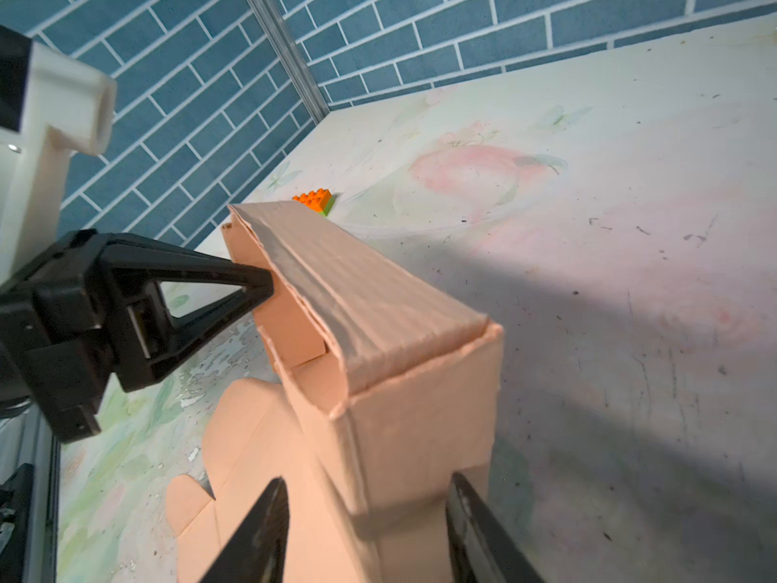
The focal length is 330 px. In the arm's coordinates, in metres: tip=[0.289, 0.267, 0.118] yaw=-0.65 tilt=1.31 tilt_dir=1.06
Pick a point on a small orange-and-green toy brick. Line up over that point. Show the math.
Small orange-and-green toy brick: pixel (322, 197)
Going straight down, the gripper lands at: (459, 566)
Gap right in the image ≈ -0.088 m
Gap up in the image ≈ 0.379 m
Image right, in the arm's axes = (cos(yaw), sin(yaw)) = (cos(-0.65), sin(-0.65)) = (0.796, -0.605)
Image up, in the arm's axes = (-sin(yaw), cos(yaw)) = (0.605, 0.796)
Move = gap right × image right + gap up × image up = -0.088 × (0.796, -0.605) + 0.379 × (0.605, 0.796) = (0.159, 0.355) m
Target = tip + move = (0.289, 0.267) + (0.159, 0.355) = (0.448, 0.622) m
Distance to move = √(0.159² + 0.355²) = 0.389 m
Lined up already (within 0.02 m)? 0.389 ≥ 0.02, so no
